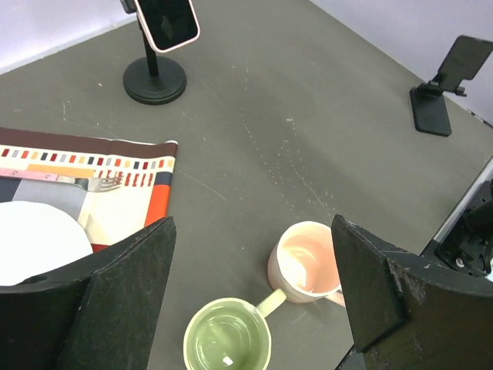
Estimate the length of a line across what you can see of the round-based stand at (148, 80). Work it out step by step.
Physical span ~ 11.0 cm
Edges: (122, 80), (186, 80)
Span in pixels = 186 - 122 = 64 px
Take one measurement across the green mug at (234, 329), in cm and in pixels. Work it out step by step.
Physical span ~ 8.2 cm
Edges: (186, 329), (268, 329)
Span in pixels = 268 - 186 = 82 px
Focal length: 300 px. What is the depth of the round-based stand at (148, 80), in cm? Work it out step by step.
Distance = focal length * physical span / span in pixels = 300 * 11.0 / 64 = 51.6 cm
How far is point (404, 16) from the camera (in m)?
0.663
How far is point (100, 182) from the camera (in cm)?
44.8
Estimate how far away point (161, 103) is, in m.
0.533
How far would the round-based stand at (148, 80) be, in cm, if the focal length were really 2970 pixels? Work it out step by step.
Distance = focal length * physical span / span in pixels = 2970 * 11.0 / 64 = 510.5 cm
